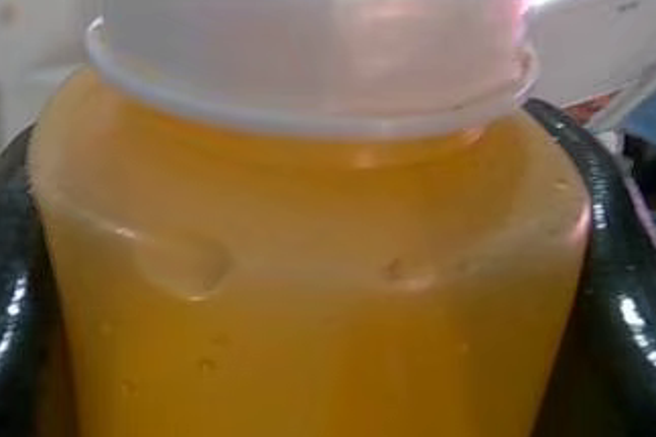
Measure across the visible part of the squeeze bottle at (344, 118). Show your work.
Physical size ≈ 4.0 cm
Edge pixels: (31, 152), (519, 100)
Size in pixels = √((519 - 31)² + (152 - 100)²) = 491 px
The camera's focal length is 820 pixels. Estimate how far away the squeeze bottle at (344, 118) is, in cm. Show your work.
Distance from the camera = focal length × physical size / size in pixels = 820 × 4.0 / 491 = 6.7 cm
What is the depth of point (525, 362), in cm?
6.4
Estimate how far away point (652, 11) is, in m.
0.670
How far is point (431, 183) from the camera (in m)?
0.062
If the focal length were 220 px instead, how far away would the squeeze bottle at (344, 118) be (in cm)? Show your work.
Distance from the camera = focal length × physical size / size in pixels = 220 × 4.0 / 491 = 1.8 cm
